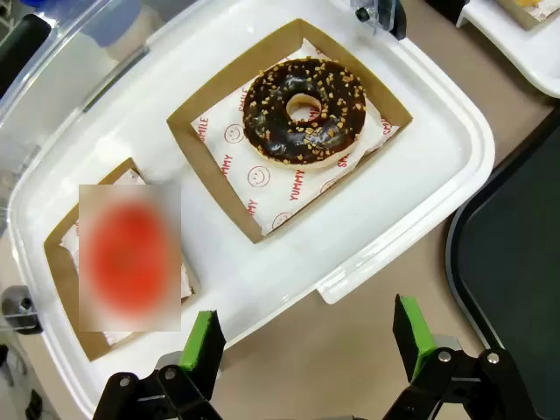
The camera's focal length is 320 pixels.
Checking: how far is the white tray @ (411, 201) from my camera right now (centimetres)? No need to be exact. Don't use digits.
Answer: Twenty-two centimetres.
Checking: how far is the chocolate donut @ (304, 110) from my camera right now (centimetres)? No need to be exact. Don't use digits.
Answer: Twenty-four centimetres.
Checking: how far is the spot at pixel (296, 206) from my camera right now (centimetres)? No need to be exact. Don't use digits.
Answer: Twenty-four centimetres.
Checking: how far is the spot at pixel (216, 293) from my camera right now (centimetres)? No need to be exact. Don't use digits.
Answer: Twenty-five centimetres.
Checking: how far is the red donut @ (130, 255) from my camera right now (centimetres)? No need to be exact. Don't use digits.
Answer: Twenty-three centimetres.
Checking: how far is the spot at pixel (222, 38) from my camera right now (centimetres)? No need to be exact. Don't use digits.
Answer: Twenty-eight centimetres.
What depth does the camera see the spot at pixel (210, 209) at (centimetres)? No need to be exact. Don't use digits.
Answer: Twenty-six centimetres.
